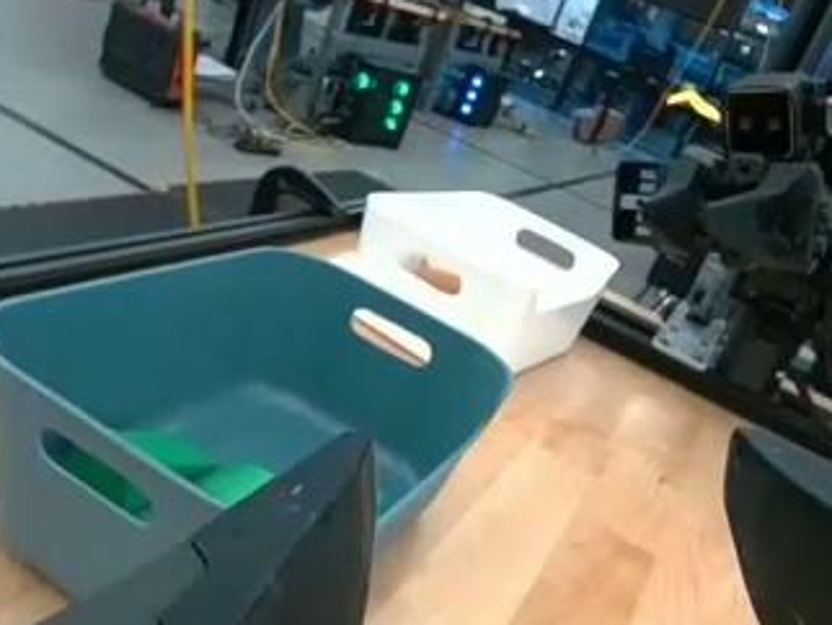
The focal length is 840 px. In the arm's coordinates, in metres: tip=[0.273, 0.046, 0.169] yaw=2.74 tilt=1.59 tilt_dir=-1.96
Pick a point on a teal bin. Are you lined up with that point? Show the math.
Teal bin: pixel (220, 352)
Spot straight below the gripper: below the picture
Offset right in the picture ≈ -0.091 m
Offset up in the picture ≈ 0.288 m
Picture right, in the arm's axes = (cos(yaw), sin(yaw)) = (cos(2.74), sin(2.74)) = (-0.920, 0.391)
Picture up, in the arm's axes = (-sin(yaw), cos(yaw)) = (-0.391, -0.920)
Move = offset right * picture right + offset up * picture up = -0.091 * (-0.920, 0.391) + 0.288 * (-0.391, -0.920) = (-0.029, -0.301) m
Target = tip + move = (0.273, 0.046) + (-0.029, -0.301) = (0.244, -0.255) m
Distance to move = sqrt((-0.029)^2 + (-0.301)^2) = 0.302 m
Lined up (within 0.02 m)? 0.302 >= 0.02, so no
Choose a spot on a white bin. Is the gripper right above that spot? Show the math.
White bin: pixel (530, 311)
Spot straight below the gripper: below the picture
Offset right in the picture ≈ 0.065 m
Offset up in the picture ≈ 0.411 m
Picture right, in the arm's axes = (cos(yaw), sin(yaw)) = (cos(2.74), sin(2.74)) = (-0.920, 0.391)
Picture up, in the arm's axes = (-sin(yaw), cos(yaw)) = (-0.391, -0.920)
Move = offset right * picture right + offset up * picture up = 0.065 * (-0.920, 0.391) + 0.411 * (-0.391, -0.920) = (-0.221, -0.353) m
Target = tip + move = (0.273, 0.046) + (-0.221, -0.353) = (0.052, -0.307) m
Distance to move = sqrt((-0.221)^2 + (-0.353)^2) = 0.416 m
Lined up (within 0.02 m)? 0.416 >= 0.02, so no
